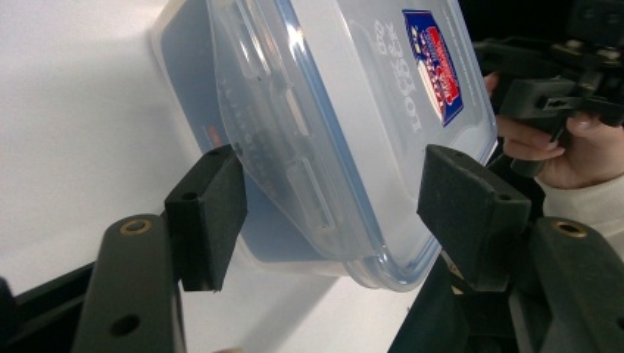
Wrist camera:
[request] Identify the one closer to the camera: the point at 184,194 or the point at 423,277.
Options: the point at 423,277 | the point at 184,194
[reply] the point at 184,194
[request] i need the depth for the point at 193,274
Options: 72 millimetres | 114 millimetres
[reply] 72 millimetres
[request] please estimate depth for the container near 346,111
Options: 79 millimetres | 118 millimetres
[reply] 79 millimetres
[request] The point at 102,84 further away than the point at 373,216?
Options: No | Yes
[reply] Yes
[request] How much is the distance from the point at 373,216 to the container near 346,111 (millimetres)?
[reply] 27 millimetres
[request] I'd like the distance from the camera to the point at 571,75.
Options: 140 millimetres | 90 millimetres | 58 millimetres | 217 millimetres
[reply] 217 millimetres
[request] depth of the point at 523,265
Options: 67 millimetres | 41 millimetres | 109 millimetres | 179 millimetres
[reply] 67 millimetres
